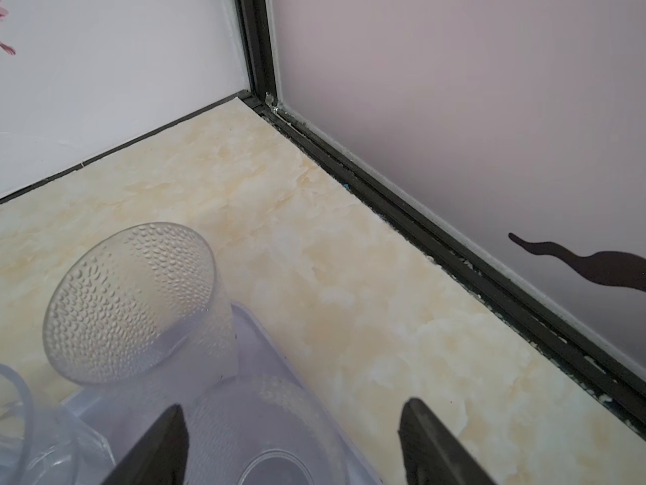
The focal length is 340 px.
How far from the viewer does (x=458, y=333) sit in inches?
9.36

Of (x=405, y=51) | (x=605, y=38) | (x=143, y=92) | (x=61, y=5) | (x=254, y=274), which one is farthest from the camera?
(x=143, y=92)

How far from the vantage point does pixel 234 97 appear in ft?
1.551

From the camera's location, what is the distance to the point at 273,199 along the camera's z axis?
1.045ft

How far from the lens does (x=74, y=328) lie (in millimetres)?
153

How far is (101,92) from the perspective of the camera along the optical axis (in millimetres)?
377

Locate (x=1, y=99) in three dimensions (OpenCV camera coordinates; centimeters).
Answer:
(-34.5, -14.3, 32.3)

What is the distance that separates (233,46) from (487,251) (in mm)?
400

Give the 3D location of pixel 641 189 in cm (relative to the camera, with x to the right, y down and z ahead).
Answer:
(18.6, -3.0, 21.5)

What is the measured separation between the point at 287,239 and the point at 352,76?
188mm

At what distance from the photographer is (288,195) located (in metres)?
0.322

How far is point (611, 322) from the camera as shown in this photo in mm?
269

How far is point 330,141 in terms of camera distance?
0.445m

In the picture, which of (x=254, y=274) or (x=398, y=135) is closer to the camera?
(x=254, y=274)

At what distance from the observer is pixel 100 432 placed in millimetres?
203

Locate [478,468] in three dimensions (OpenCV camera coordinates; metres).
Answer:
(0.031, 0.042, 0.073)

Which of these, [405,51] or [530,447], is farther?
[405,51]

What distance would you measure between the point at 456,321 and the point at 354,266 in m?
0.080

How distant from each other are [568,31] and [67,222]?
41.9cm

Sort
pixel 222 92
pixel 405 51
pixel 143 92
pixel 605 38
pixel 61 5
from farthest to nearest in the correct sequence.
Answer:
pixel 222 92, pixel 143 92, pixel 61 5, pixel 405 51, pixel 605 38

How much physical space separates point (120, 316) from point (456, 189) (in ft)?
0.944

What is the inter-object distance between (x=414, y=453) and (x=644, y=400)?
10.37 inches

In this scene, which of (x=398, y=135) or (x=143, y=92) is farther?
(x=143, y=92)
